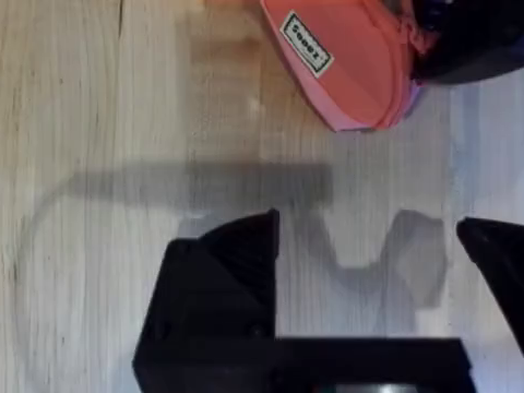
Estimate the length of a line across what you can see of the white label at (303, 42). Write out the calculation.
Actual span ≈ 3.8 cm
Opposite edges: (285, 21), (326, 68)
Span in the image = √((326 − 285)² + (68 − 21)²) = 62 px
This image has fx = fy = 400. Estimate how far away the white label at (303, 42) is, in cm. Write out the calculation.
Depth = focal length × actual span / span in the image = 400 × 3.8 / 62 = 24.5 cm
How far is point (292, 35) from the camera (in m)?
0.244
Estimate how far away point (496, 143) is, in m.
0.290
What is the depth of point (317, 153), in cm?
27.0
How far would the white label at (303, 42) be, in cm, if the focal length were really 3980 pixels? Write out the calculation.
Depth = focal length × actual span / span in the image = 3980 × 3.8 / 62 = 243.9 cm
